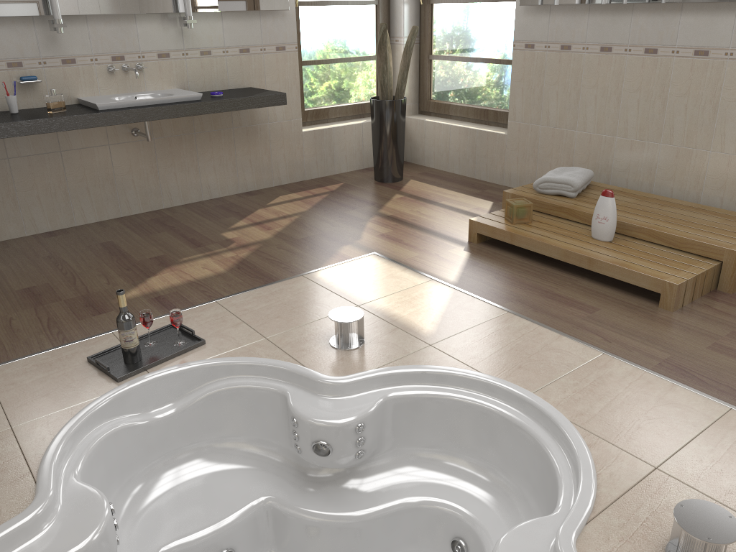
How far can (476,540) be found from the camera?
2.26 m

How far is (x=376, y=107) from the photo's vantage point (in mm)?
4928

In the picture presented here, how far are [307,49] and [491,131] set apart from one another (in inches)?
63.8

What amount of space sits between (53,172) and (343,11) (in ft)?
8.65

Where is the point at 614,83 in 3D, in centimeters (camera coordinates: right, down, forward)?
(157, -123, 406)

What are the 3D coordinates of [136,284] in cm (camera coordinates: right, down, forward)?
(-121, 5, 332)

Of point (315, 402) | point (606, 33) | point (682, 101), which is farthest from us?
point (606, 33)

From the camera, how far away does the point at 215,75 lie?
4538 mm

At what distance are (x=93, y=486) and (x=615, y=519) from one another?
1.67 meters

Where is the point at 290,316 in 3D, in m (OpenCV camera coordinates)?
(-0.36, 0.19, 2.95)

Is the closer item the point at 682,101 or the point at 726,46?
the point at 726,46

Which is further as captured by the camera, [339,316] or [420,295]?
[420,295]

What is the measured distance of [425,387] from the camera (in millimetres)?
2465

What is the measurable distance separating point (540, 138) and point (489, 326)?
2.29m

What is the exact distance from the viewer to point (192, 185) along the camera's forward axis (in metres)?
4.68

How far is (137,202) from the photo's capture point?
4.46 metres

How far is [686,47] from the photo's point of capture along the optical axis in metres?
3.67

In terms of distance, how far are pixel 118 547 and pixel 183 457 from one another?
0.43m

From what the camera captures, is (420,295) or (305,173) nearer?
(420,295)

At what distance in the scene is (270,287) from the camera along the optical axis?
10.7ft

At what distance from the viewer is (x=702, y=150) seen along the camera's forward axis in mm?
3738

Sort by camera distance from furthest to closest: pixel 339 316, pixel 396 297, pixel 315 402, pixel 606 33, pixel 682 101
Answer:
pixel 606 33 → pixel 682 101 → pixel 396 297 → pixel 339 316 → pixel 315 402

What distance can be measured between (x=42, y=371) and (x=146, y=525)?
75 cm
